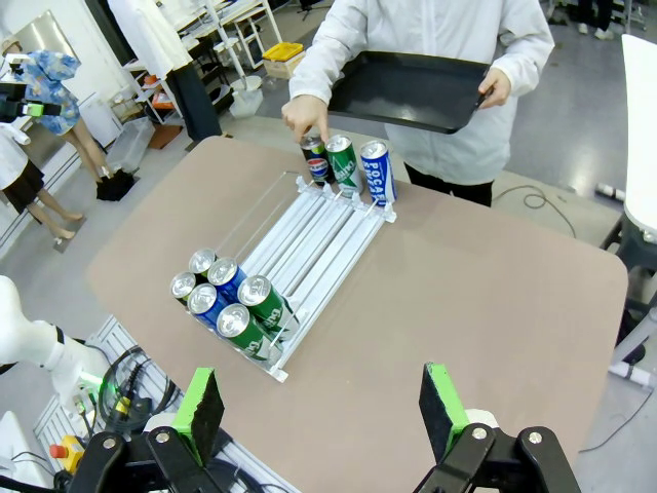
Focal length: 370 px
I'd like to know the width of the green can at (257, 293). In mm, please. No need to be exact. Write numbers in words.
forty-eight millimetres

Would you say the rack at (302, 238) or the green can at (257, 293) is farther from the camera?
the rack

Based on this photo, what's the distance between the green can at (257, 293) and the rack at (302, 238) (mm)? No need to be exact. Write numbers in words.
two hundred forty-two millimetres

